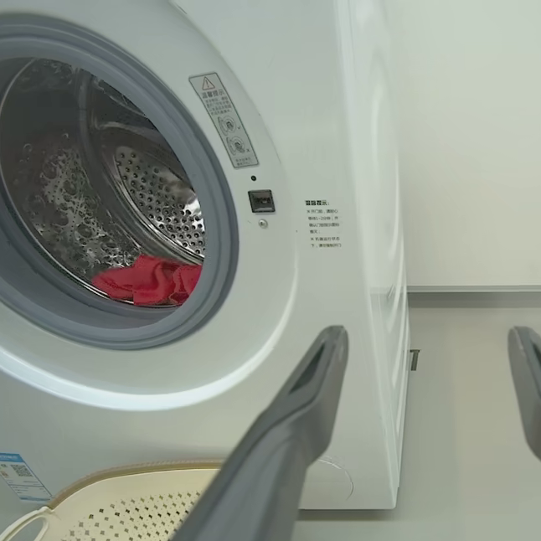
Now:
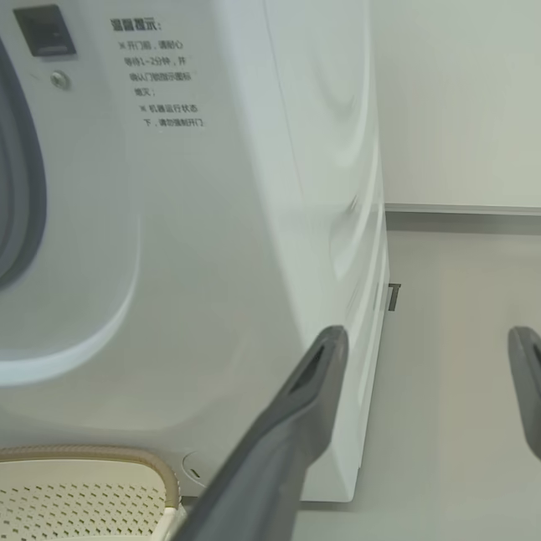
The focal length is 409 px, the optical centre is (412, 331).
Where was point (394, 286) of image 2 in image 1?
[414, 352]
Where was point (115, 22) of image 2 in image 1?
[307, 201]
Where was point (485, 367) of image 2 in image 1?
[494, 411]
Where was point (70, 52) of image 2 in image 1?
[272, 211]
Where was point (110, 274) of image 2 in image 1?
[259, 330]
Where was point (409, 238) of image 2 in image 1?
[427, 313]
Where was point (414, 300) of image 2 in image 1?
[434, 363]
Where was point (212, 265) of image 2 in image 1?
[330, 322]
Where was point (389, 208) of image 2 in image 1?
[409, 289]
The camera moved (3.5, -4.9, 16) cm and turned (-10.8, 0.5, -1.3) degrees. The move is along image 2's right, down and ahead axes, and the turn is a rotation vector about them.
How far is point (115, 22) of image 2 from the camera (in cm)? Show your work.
Match in image 1: (307, 201)
Lens distortion: too large to triangulate
Depth ≈ 16.8 cm
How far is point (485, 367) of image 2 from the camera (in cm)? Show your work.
Match in image 1: (494, 411)
Lens distortion: small
Without the rotation = (494, 411) rotated by (10.8, -0.5, 1.3) degrees = (488, 335)
Shift in y = 335 - 367 = -32 px
Pixels from centre = 335 - 331 = 4 px
Depth = (focal length × move down - pixels from centre × move ahead) / shift = (409 × (-4.9) - 4 × 16) / (-32) = (-2004.1 - 64) / (-32) = -2068.1 / (-32) = 64.6 cm
